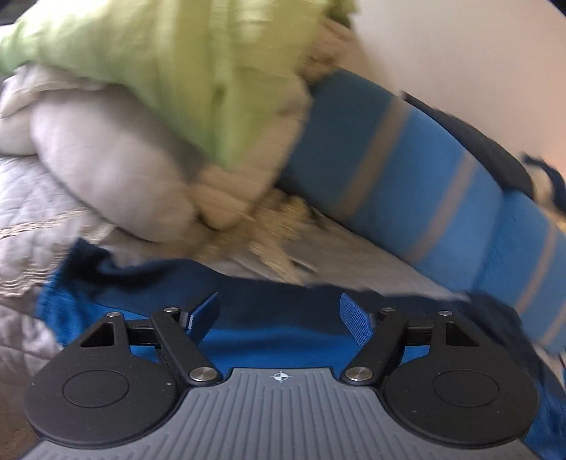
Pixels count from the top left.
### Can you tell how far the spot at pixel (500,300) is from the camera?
roughly 19.0 in

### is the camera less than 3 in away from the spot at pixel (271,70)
no

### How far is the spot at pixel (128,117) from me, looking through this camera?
roughly 8.4 in

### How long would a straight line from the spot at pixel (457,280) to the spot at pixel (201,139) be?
roughly 22.9 in

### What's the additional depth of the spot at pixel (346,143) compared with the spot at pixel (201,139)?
roughly 10.0 in

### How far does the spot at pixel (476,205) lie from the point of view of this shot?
roughly 18.0 in

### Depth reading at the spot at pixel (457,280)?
roughly 19.6 in

